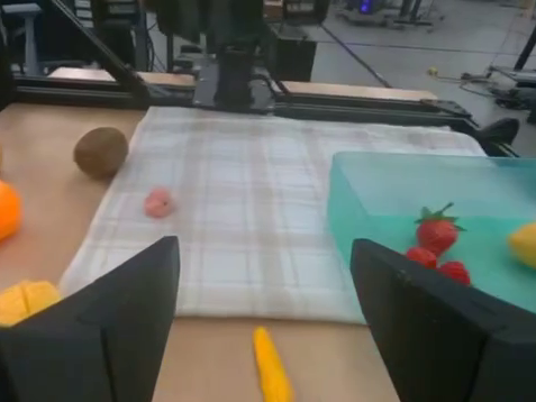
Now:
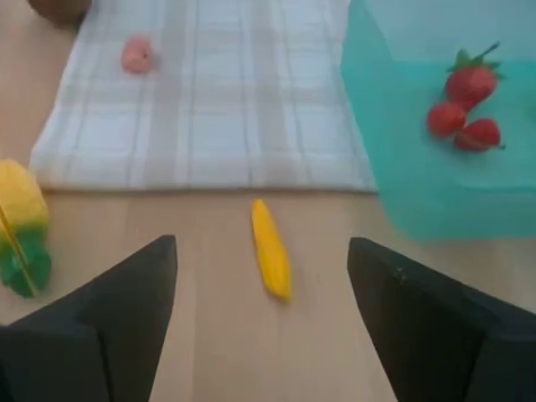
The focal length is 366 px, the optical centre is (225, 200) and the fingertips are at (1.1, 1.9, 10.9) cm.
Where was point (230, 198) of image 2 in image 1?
[235, 324]
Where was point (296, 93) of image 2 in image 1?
[291, 239]
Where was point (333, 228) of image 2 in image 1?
[328, 355]
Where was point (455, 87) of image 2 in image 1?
[424, 235]
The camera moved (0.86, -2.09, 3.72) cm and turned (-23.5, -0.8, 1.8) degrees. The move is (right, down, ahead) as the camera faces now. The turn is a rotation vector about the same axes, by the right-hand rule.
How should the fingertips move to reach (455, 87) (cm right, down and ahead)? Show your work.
Same point in image 1: (424, 235)
Lens distortion: small, but the point shifts too little to triangulate reliably
Depth ≈ 27.4 cm
Right of the camera ≈ 17.5 cm
Down from the camera ≈ -8.6 cm
From the fingertips = (right, down, depth) - fingertips = (17.5, -8.6, 27.4) - (1.1, 1.9, 10.9) = (16.4, -10.5, 16.5) cm
Between the fingers? no
